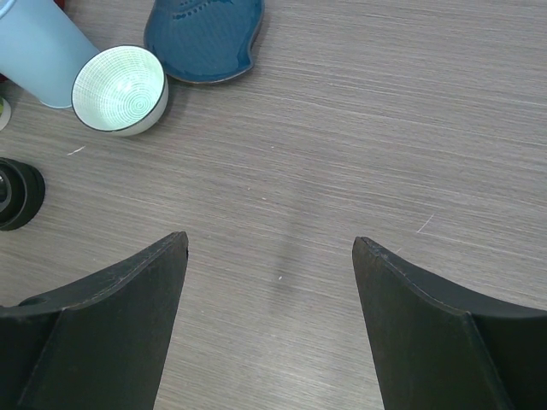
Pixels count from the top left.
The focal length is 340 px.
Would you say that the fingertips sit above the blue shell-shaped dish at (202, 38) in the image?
no
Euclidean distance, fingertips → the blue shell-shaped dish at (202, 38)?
14.7 in
